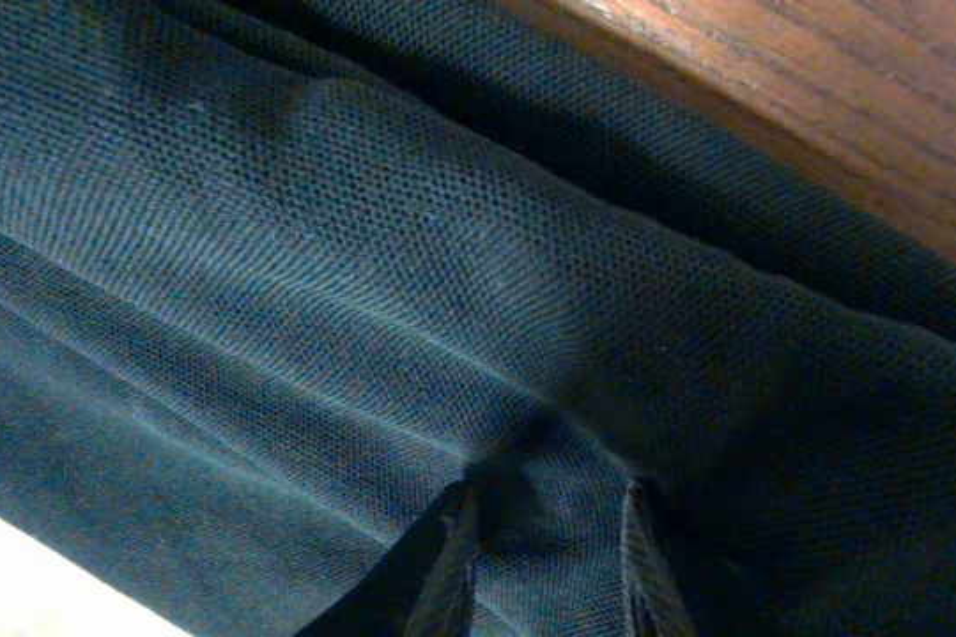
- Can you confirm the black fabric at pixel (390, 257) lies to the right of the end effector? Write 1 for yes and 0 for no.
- 0
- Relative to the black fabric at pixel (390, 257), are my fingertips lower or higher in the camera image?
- lower
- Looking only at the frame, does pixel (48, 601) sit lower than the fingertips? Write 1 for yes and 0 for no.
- 1
